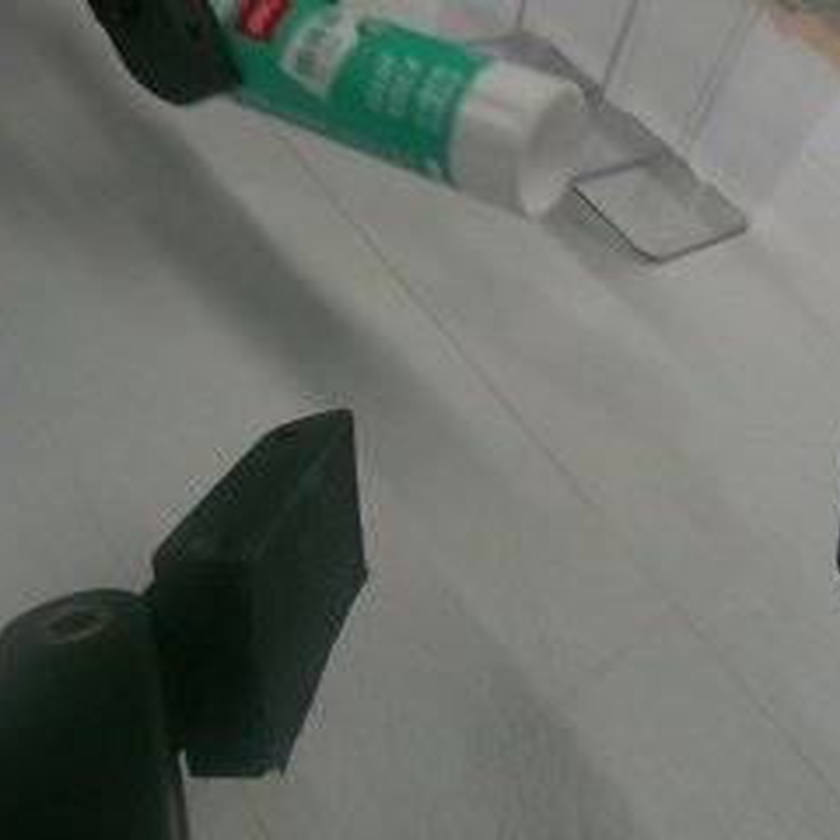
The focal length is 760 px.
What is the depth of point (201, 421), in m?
0.17
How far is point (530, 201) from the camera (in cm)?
14.4
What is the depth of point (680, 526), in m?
0.19
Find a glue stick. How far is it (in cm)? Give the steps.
Pixel: (467, 117)
Edge pixels: (229, 39), (574, 158)
Size in pixels = sqrt((574 - 229)^2 + (158 - 39)^2) = 365 px
True size ≈ 7.0 cm
Depth = focal length * true size / size in pixels = 760 * 7.0 / 365 = 14.6 cm
